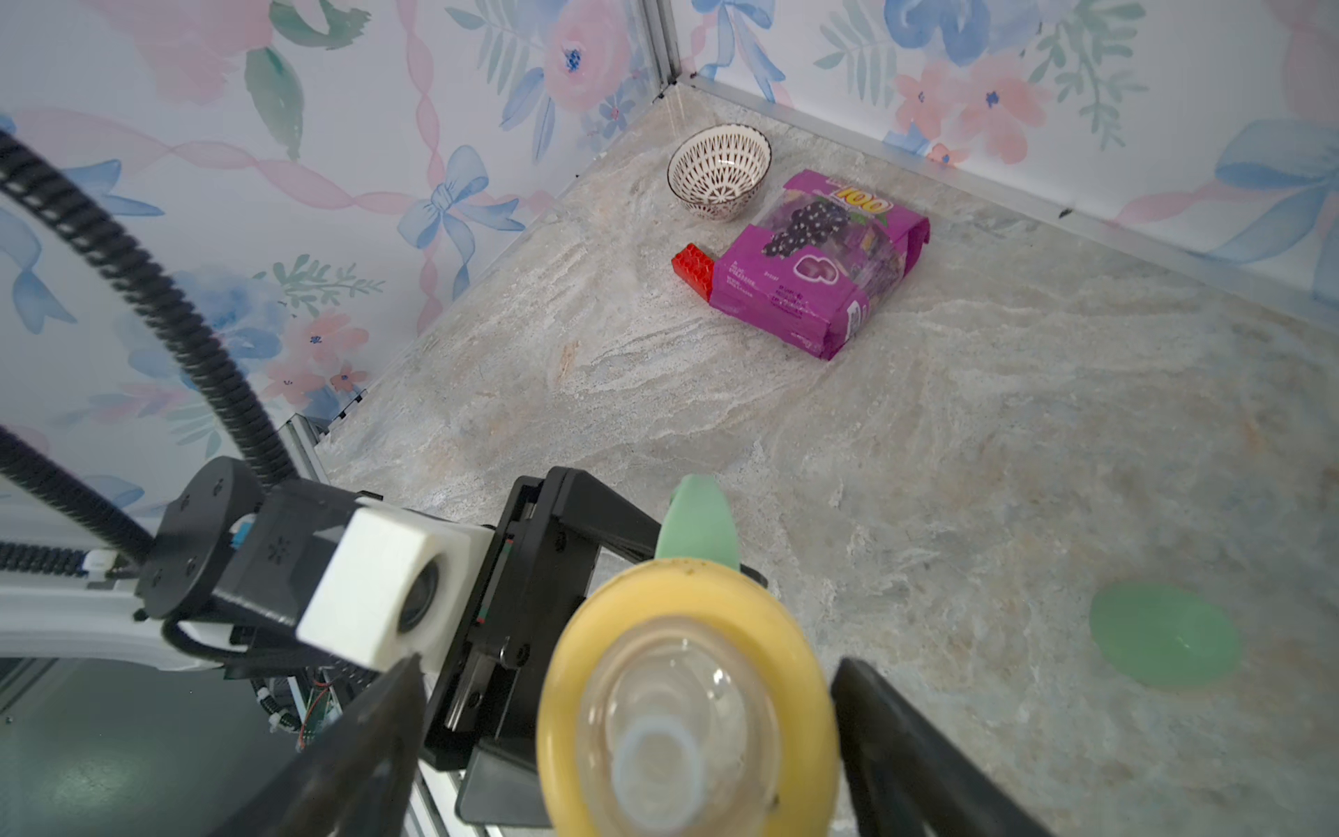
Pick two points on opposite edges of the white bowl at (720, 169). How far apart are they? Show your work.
Actual span: about 10.0 cm
Opposite edges: (686, 139), (754, 194)
Span in pixels = sqrt((754 - 686)^2 + (194 - 139)^2) = 87 px
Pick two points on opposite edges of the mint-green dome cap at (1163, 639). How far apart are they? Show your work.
Actual span: about 6.9 cm
Opposite edges: (1153, 686), (1175, 587)
Span in pixels = sqrt((1175 - 1153)^2 + (686 - 587)^2) = 101 px
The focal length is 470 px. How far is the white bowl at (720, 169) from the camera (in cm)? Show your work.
Depth = focal length * actual span / span in pixels = 470 * 10.0 / 87 = 54.0 cm
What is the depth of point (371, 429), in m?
0.60
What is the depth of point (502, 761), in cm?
14.6
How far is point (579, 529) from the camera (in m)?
0.18
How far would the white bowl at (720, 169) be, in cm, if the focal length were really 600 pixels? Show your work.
Depth = focal length * actual span / span in pixels = 600 * 10.0 / 87 = 69.0 cm
